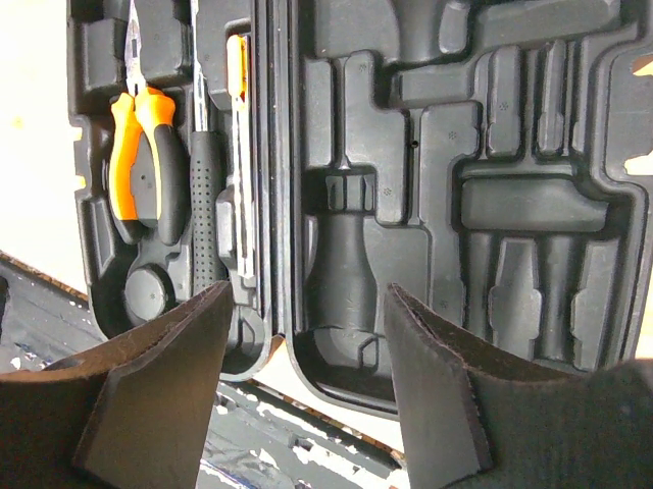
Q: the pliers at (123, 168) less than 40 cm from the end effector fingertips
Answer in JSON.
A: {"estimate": true}
